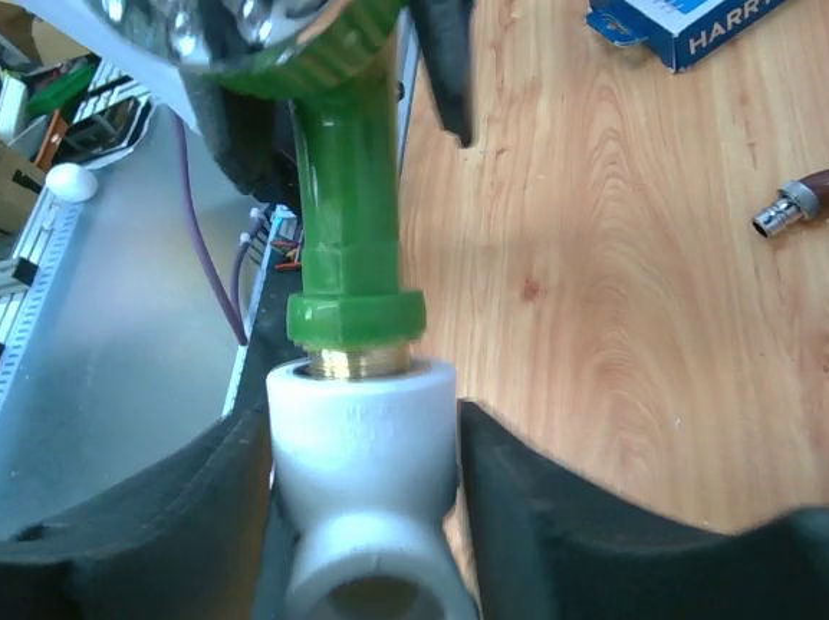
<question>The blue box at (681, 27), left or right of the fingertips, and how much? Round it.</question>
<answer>Something like 21 centimeters right.</answer>
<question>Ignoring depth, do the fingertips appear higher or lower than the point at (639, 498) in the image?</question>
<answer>The fingertips are higher in the image.</answer>
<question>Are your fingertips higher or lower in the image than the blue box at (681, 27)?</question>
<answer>In the image, the fingertips appear lower than the blue box at (681, 27).</answer>
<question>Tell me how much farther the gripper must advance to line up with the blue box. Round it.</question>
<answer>About 33 centimeters along the axis.</answer>
